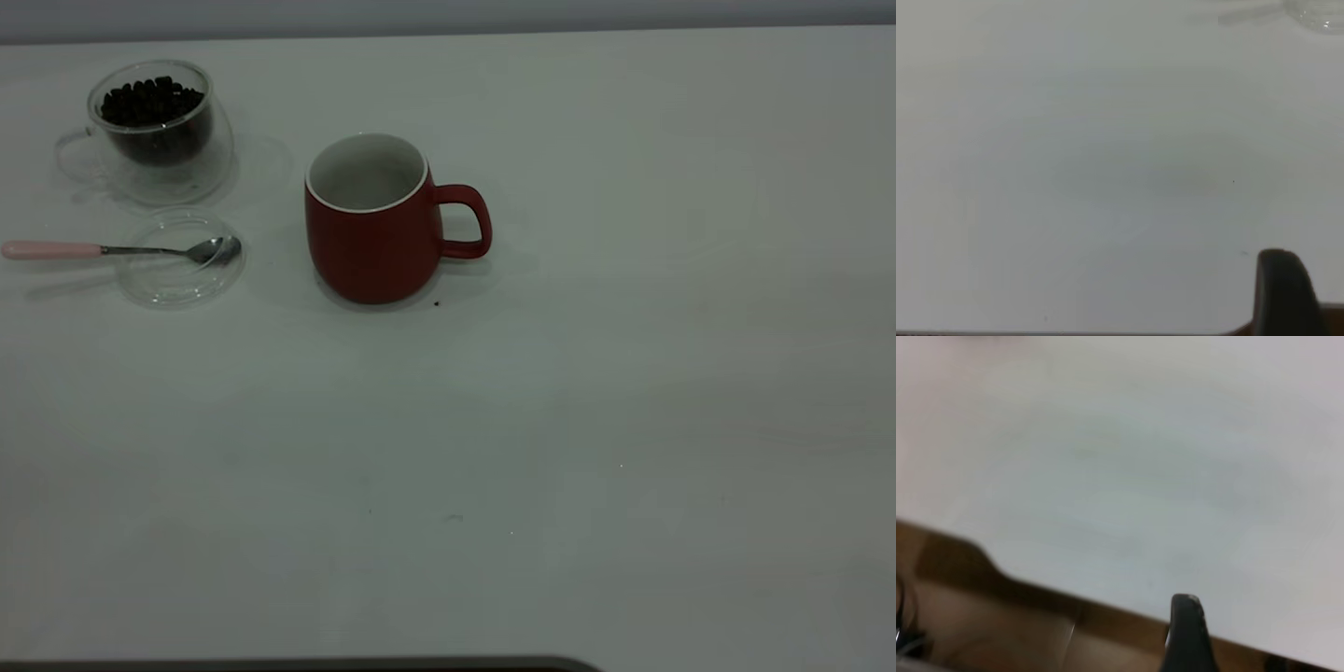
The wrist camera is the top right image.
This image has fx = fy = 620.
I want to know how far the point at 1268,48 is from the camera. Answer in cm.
53.8 centimeters
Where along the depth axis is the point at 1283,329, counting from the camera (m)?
0.093 meters
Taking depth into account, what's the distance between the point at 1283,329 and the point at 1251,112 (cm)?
43.6 centimeters
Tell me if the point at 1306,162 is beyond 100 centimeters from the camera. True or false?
false
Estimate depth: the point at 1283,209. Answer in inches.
18.9 inches
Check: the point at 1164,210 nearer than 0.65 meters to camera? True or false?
true
